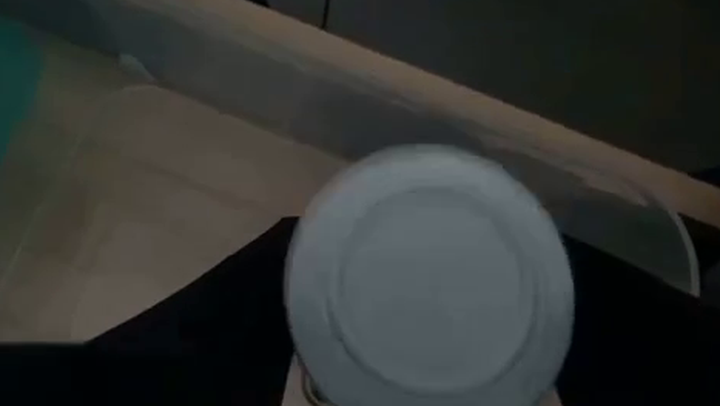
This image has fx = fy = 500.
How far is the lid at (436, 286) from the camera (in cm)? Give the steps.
Real size ~ 4.2 cm
Edges: (287, 286), (571, 286)
Apparent size = 571 - 287 = 284 px
Depth = focal length * real size / apparent size = 500 * 4.2 / 284 = 7.4 cm
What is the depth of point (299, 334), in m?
0.074
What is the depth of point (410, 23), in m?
1.135
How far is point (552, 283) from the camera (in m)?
0.074
